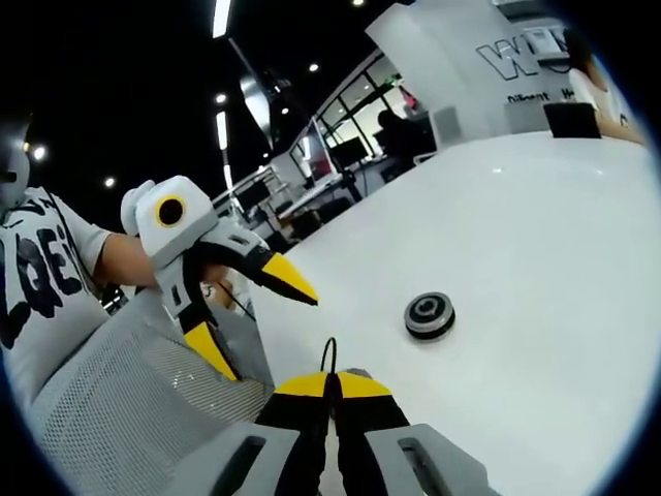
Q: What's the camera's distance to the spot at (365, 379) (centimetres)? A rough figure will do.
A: 9 centimetres
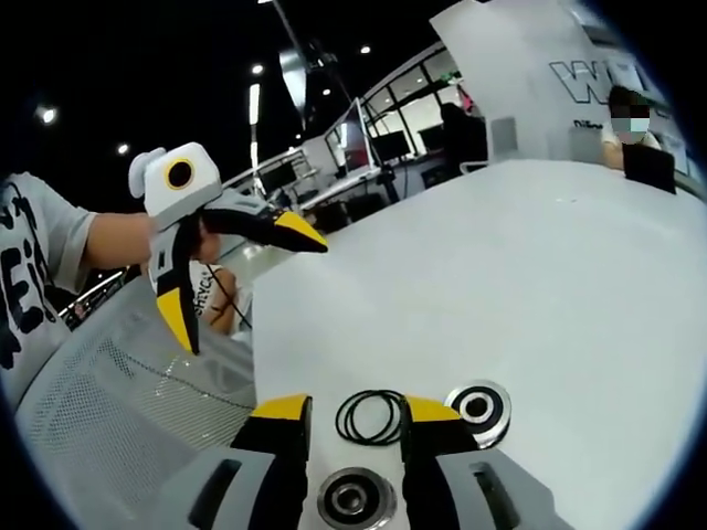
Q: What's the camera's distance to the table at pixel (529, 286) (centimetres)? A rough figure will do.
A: 18 centimetres
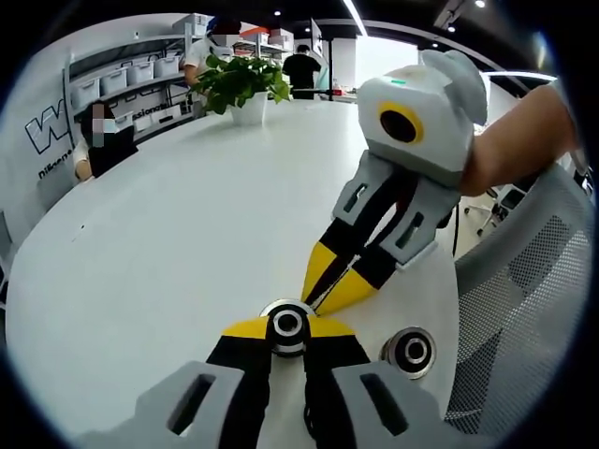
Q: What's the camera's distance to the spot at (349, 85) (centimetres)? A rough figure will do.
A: 398 centimetres
